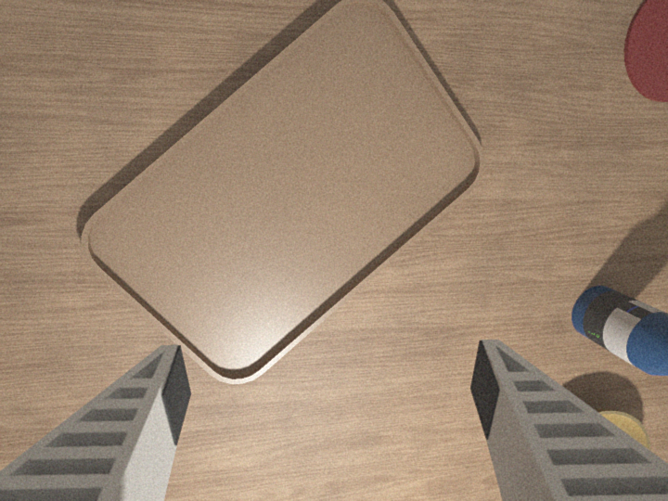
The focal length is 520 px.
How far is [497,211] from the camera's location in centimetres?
41.4

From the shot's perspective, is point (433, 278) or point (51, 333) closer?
point (51, 333)

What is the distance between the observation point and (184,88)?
0.337 meters

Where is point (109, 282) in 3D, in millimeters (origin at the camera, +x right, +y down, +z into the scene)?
(-149, 21, 346)

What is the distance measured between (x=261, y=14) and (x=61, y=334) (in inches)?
10.02

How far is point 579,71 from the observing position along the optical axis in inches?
15.73

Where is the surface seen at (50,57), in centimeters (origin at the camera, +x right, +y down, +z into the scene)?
(-17.2, -11.7, 31.5)

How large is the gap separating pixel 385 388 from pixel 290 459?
97 mm

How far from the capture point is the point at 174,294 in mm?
367

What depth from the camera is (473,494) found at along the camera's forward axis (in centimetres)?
48.4

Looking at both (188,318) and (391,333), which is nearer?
(188,318)

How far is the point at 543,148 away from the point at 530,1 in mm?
108

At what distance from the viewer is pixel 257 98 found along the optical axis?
0.346 metres

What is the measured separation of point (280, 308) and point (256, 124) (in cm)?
13.4

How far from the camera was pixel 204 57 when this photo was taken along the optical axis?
335 millimetres

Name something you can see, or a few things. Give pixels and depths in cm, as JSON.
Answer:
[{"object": "bottle", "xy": [623, 327], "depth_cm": 40.2}, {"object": "tray", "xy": [289, 194], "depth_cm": 36.8}]

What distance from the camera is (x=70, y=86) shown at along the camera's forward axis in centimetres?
32.1

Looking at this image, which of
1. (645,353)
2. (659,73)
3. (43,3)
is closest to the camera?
(43,3)
